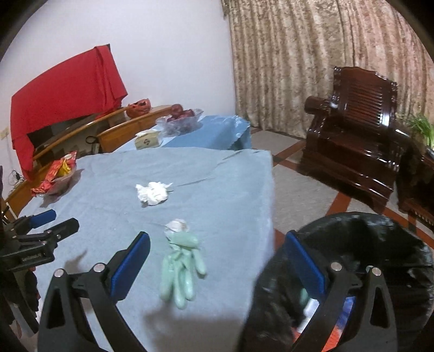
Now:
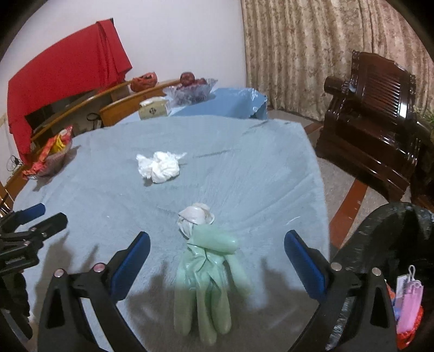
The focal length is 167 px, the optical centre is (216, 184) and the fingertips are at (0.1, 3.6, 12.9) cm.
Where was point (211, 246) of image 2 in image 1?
[183, 244]
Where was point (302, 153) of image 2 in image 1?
[259, 179]
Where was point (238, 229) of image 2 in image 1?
[205, 235]
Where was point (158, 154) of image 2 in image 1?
[151, 184]
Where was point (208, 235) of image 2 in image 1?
[183, 238]
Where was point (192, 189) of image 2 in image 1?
[176, 209]
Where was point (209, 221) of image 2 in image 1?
[186, 231]
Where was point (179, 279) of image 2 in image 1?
[164, 265]
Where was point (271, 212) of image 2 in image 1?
[228, 224]
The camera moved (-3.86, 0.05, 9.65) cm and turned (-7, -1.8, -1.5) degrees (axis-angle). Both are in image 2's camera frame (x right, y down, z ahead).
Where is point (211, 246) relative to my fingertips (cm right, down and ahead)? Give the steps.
Match in image 1: (183, 244)
Lens distortion: too large to triangulate
Depth ≈ 14.5 cm
Right of the camera ≈ -0.5 cm
Down from the camera ≈ 5.6 cm
Offset = (right, down, depth) − fingertips = (-0.5, 5.6, 14.5) − (0.1, 3.6, 12.9) = (-0.6, 2.0, 1.6) cm
If I closed now, would that point be between the fingertips? no
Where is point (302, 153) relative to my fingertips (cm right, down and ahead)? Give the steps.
Match in image 1: (259, 179)
Lens distortion: too large to triangulate
Depth ≈ 26.6 cm
Right of the camera ≈ 15.1 cm
Down from the camera ≈ -5.6 cm
Offset = (right, down, depth) − fingertips = (15.1, -5.6, 26.6) − (0.1, 3.6, 12.9) = (15.0, -9.2, 13.7) cm
If I closed now, would that point be between the fingertips? no
